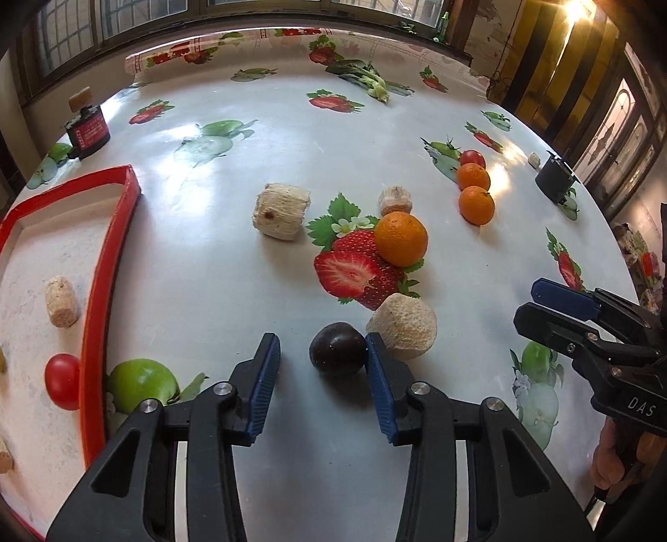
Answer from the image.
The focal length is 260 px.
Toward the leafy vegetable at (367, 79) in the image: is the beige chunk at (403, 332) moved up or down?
Up.
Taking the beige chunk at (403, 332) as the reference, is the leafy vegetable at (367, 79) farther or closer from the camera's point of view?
Farther.
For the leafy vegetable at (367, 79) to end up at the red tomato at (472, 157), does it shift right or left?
Right.
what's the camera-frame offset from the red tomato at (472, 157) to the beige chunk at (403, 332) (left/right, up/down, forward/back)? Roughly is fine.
0.13 m left, 0.15 m down and 0.11 m back.
